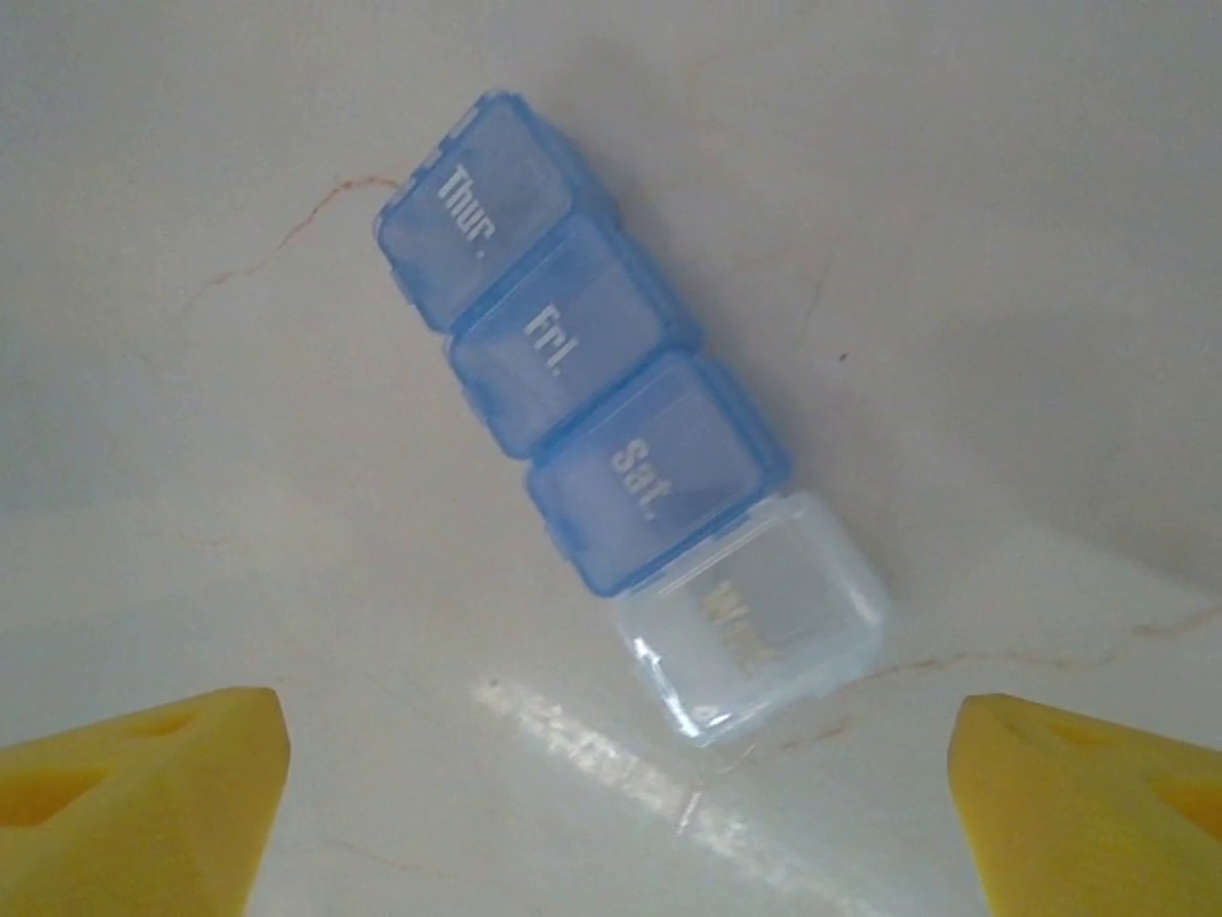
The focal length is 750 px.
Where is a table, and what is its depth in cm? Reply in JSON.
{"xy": [993, 230], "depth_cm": 11.8}
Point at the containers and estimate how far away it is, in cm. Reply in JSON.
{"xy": [621, 505], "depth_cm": 12.6}
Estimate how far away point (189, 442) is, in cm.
20.6
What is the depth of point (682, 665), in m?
0.12
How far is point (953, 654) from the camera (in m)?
0.13
